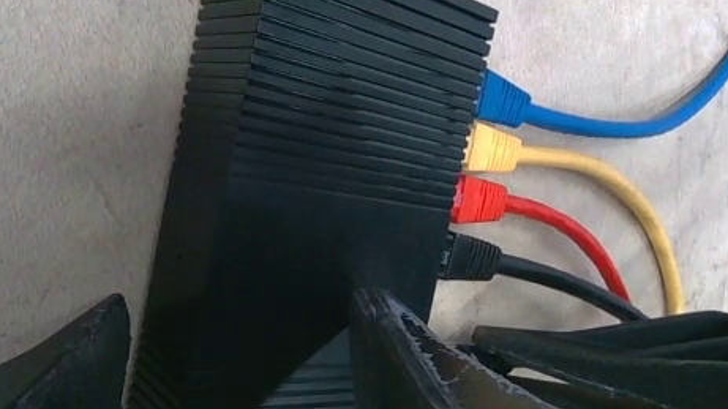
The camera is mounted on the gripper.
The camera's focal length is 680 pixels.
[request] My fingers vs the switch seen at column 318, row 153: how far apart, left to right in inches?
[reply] right 0.6 in
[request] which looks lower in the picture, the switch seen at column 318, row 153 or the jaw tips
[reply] the jaw tips
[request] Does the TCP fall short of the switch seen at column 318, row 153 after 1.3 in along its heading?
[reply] no
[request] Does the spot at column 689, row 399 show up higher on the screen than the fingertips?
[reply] no
